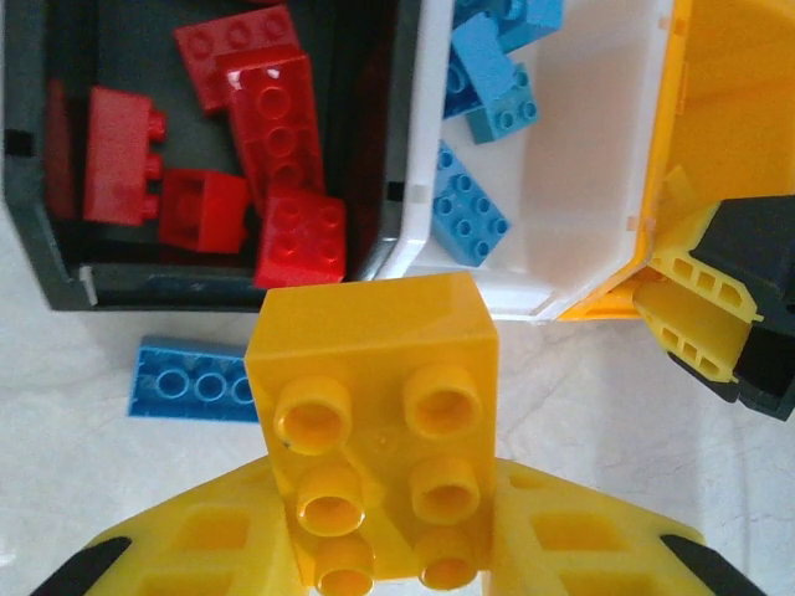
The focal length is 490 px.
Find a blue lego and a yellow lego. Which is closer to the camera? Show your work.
Blue lego: at (186, 379), depth ≈ 21.4 cm
Yellow lego: at (374, 373), depth ≈ 6.3 cm
Depths: 6.3 < 21.4
Closer: yellow lego
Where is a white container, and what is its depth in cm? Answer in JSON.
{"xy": [567, 179], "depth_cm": 25.8}
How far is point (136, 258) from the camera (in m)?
0.189
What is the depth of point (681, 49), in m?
0.221
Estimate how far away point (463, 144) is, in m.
0.272
